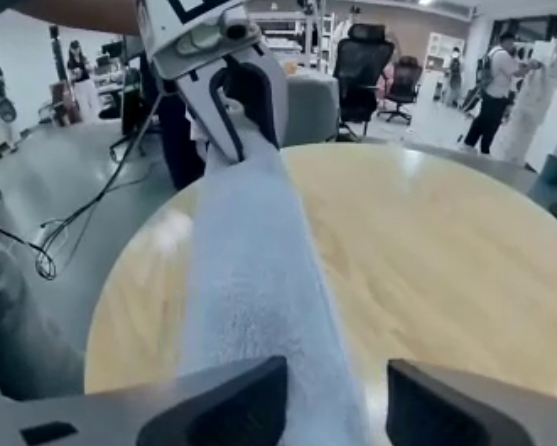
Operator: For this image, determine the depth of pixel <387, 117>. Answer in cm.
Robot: Estimated at 401.2 cm.
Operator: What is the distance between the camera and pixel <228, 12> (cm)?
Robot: Maybe 19.3 cm.
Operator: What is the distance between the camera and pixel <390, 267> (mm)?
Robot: 217 mm, roughly.
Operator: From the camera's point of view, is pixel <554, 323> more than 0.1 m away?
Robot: Yes.
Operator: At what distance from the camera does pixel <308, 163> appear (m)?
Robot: 0.389 m or so.
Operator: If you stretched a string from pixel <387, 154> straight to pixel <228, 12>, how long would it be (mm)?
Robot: Somewhere around 334 mm.
